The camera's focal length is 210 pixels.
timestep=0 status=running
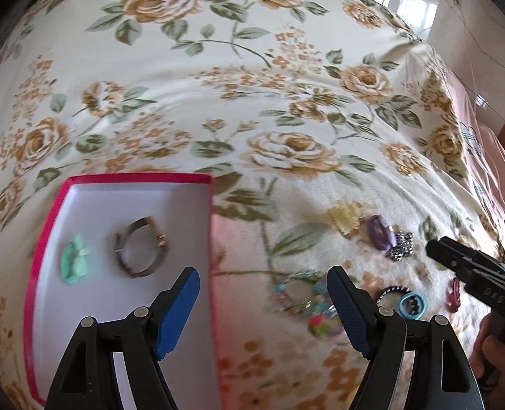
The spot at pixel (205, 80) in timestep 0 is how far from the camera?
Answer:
About 408 mm
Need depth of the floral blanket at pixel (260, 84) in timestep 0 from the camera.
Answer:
About 438 mm
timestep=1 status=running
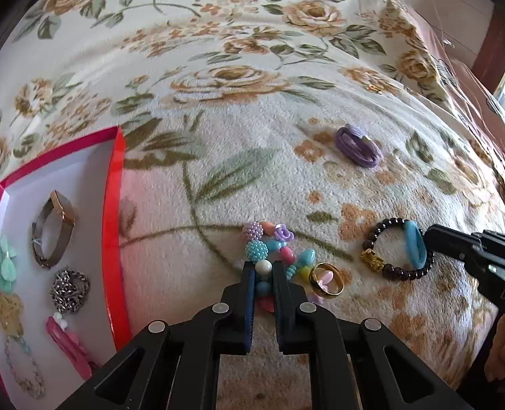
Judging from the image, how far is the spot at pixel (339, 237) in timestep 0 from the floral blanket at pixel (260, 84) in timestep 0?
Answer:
About 389 mm
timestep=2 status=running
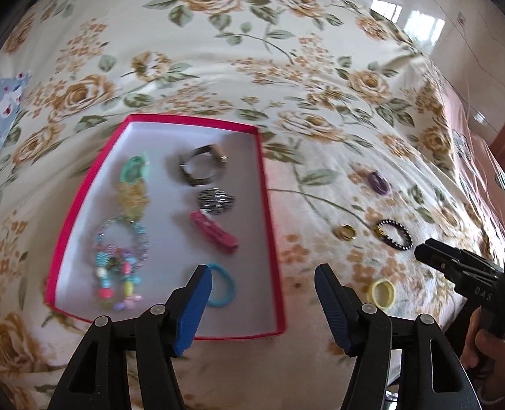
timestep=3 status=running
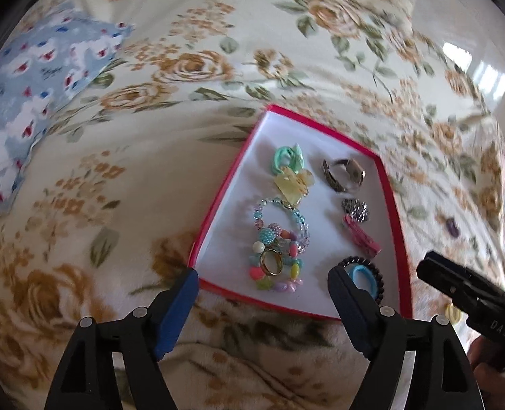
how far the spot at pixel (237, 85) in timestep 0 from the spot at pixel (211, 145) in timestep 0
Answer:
About 213 mm
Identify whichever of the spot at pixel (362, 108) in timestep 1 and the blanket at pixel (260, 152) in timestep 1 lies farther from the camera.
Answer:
The spot at pixel (362, 108) in timestep 1
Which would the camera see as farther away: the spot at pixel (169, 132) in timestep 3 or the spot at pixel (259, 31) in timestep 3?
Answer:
The spot at pixel (259, 31) in timestep 3
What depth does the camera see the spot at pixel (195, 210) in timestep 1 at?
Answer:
About 144 mm
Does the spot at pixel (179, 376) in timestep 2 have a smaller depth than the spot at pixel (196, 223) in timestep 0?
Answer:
Yep
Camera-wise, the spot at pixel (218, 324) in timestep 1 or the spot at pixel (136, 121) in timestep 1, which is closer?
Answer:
The spot at pixel (218, 324) in timestep 1
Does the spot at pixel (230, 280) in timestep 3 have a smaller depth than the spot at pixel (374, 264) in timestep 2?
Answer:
Yep
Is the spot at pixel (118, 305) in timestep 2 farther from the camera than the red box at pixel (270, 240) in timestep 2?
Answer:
Nope
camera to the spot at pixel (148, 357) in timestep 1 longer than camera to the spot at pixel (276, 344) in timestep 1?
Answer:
Nope
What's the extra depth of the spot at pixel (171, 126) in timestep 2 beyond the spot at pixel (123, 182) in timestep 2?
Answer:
About 101 mm
